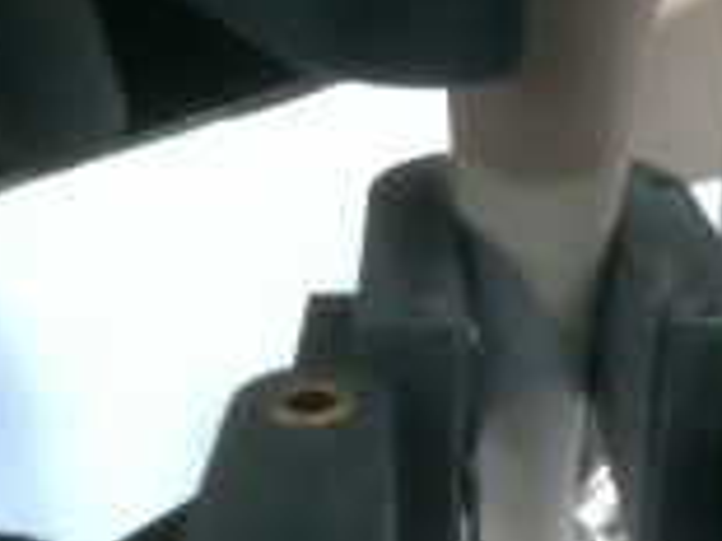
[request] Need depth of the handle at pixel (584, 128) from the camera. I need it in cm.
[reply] 7.8
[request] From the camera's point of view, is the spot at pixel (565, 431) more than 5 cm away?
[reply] yes
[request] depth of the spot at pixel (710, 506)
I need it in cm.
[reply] 7.9
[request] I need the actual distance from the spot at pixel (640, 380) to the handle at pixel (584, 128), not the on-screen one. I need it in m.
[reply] 0.020
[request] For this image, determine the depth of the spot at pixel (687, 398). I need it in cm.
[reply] 7.6
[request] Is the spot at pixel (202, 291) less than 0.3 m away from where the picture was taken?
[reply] no
